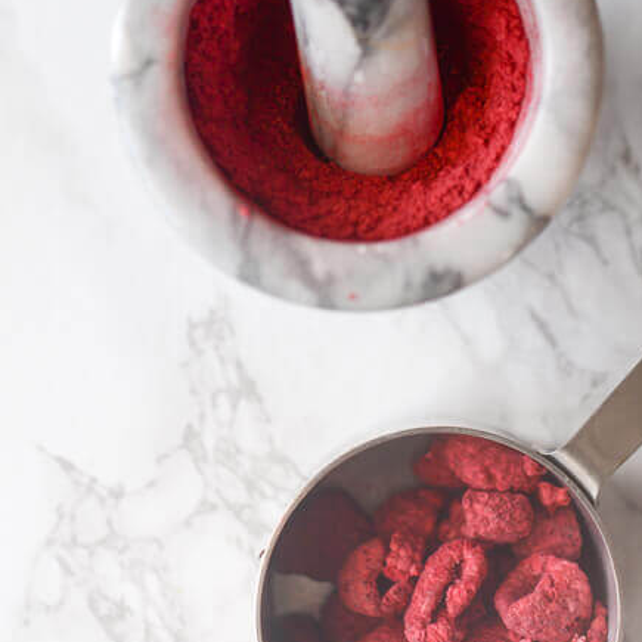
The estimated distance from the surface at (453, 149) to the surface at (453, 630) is 11.5 centimeters.
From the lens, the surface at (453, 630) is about 42.6 centimeters away.
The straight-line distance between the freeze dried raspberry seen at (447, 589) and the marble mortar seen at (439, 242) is 9.7 centimeters.
